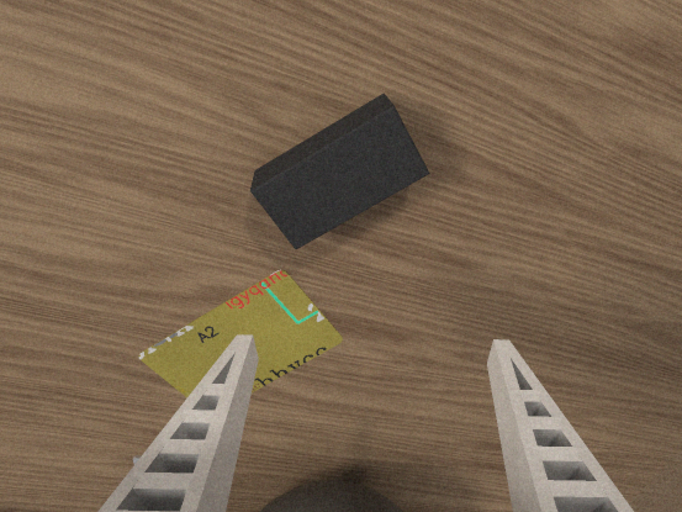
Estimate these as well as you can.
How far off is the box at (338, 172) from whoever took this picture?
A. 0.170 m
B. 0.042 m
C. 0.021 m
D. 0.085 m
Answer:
A
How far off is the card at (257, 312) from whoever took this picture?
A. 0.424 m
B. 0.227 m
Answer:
B
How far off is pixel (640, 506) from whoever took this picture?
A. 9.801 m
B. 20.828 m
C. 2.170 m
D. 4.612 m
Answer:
C
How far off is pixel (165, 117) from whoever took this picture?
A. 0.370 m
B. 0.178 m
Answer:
B
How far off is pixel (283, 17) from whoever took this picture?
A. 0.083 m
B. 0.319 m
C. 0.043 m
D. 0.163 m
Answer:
D
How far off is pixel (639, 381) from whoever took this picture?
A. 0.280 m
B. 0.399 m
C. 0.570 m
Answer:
A
